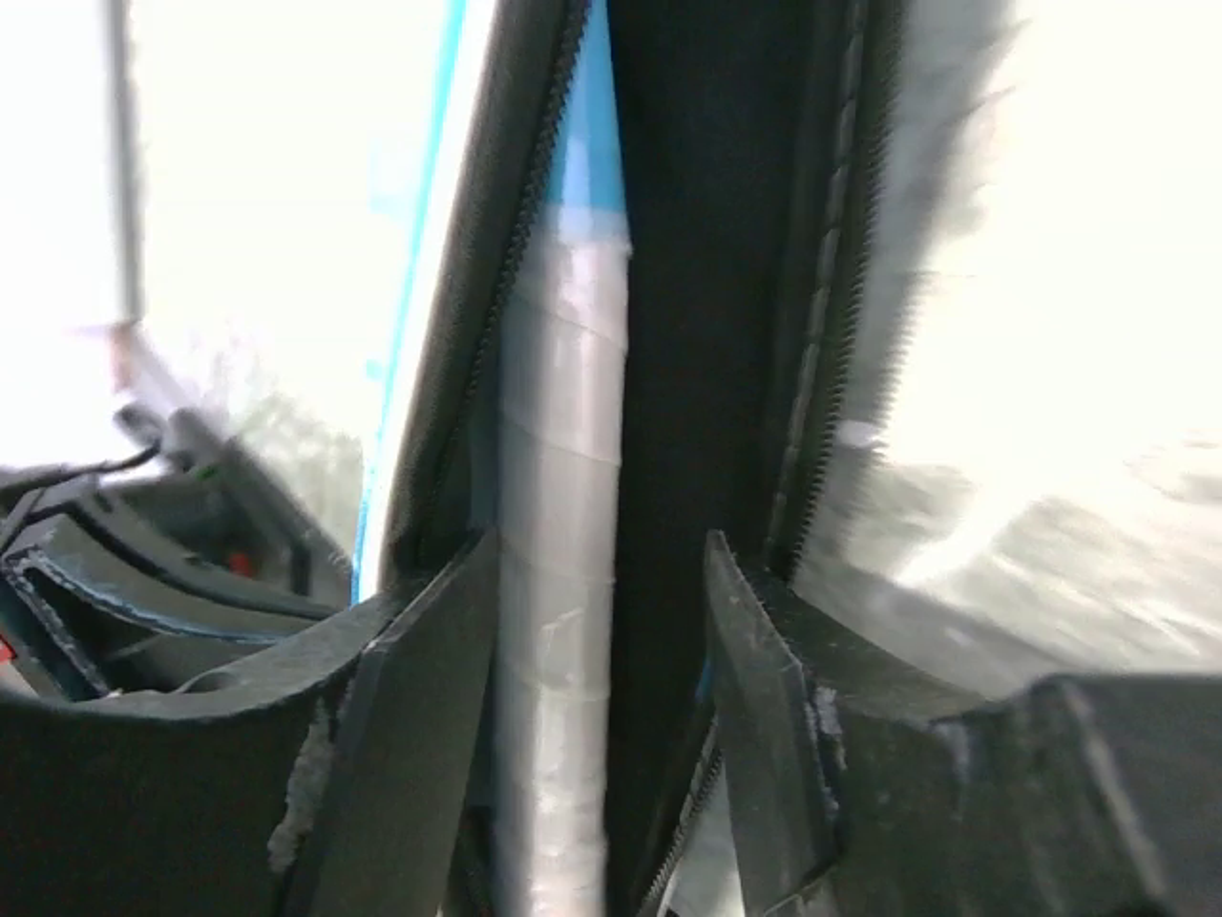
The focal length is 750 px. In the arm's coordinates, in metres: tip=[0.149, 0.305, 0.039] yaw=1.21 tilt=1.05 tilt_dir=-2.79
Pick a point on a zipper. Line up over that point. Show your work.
Zipper: pixel (787, 530)
Where the gripper would land: (598, 547)
Gap right in the picture ~ 0.025 m
Gap up in the picture ~ 0.004 m
Picture right, in the arm's axes = (cos(yaw), sin(yaw)) = (cos(1.21), sin(1.21)) = (0.353, 0.936)
Picture up, in the arm's axes = (-sin(yaw), cos(yaw)) = (-0.936, 0.353)
Move = gap right * picture right + gap up * picture up = 0.025 * (0.353, 0.936) + 0.004 * (-0.936, 0.353) = (0.005, 0.025) m
New position = tip + move = (0.149, 0.305) + (0.005, 0.025) = (0.154, 0.330) m
Distance to move = sqrt(0.005**2 + 0.025**2) = 0.025 m
Lined up to begin with (within 0.02 m)? 0.025 >= 0.02, so no
